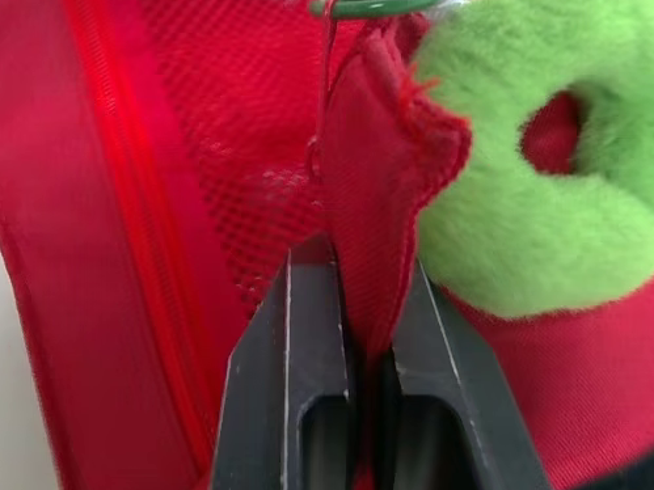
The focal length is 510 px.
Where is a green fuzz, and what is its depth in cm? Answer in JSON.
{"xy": [523, 241], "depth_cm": 8.0}
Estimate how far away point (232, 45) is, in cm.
14.8
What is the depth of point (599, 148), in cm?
9.1
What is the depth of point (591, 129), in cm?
9.3
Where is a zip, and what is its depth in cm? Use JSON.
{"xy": [147, 240], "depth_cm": 12.6}
